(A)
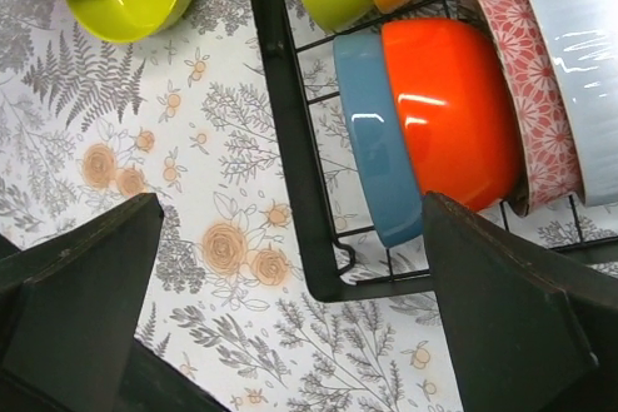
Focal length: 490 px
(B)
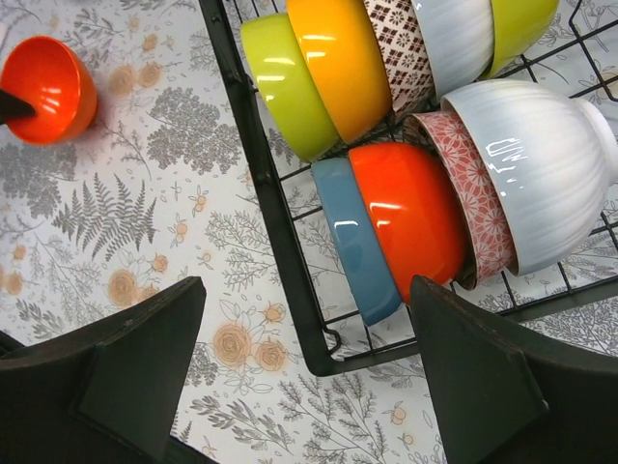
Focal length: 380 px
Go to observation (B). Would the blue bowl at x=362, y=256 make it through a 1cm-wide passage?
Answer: no
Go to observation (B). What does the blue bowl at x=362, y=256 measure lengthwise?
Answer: about 10.2cm
